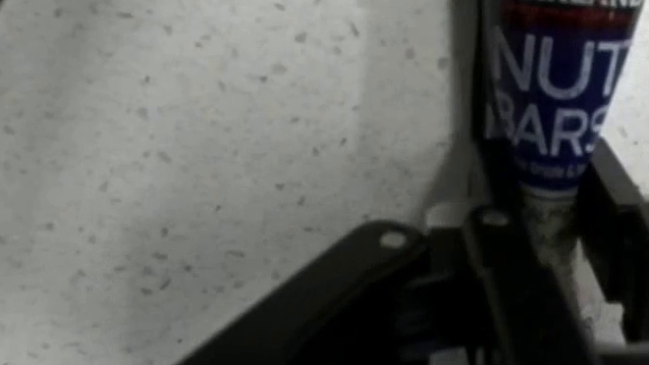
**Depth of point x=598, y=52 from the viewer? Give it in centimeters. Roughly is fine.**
Somewhere near 14 centimeters.

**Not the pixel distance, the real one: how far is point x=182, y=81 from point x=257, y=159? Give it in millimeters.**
roughly 27 millimeters

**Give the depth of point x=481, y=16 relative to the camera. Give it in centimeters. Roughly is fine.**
Around 16 centimeters.

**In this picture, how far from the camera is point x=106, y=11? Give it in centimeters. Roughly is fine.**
I'd say 18 centimeters.

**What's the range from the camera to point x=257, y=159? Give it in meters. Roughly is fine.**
Maybe 0.19 meters.

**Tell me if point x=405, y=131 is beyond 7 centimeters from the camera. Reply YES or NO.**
YES

